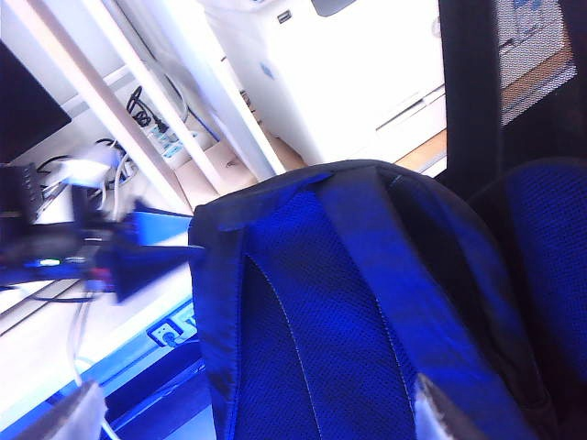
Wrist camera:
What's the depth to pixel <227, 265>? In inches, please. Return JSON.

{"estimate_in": 15.9}

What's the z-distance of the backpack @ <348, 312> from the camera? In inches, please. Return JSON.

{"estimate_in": 16.1}

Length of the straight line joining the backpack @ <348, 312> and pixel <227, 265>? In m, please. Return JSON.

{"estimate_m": 0.126}

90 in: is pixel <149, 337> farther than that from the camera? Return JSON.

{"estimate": false}

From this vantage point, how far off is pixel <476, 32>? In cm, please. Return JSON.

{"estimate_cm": 41.5}

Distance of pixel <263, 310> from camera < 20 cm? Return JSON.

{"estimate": false}

